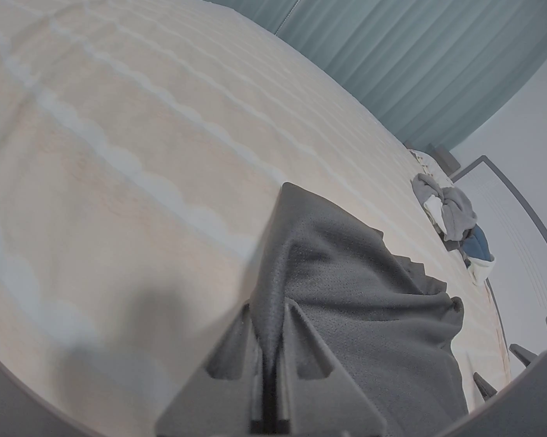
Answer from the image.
[request] How far back from the lens is the point at <300, 326>, in centimeters?
[reply] 7.2 cm
[request] Ranking the point at <175, 88> and the point at <150, 320> by distance from the camera, which comes out farther?
[reply] The point at <175, 88>
[request] Report the depth difference of the point at <353, 114> with respect to the point at <452, 197>. Measure in centimeters.
[reply] 14.3 cm
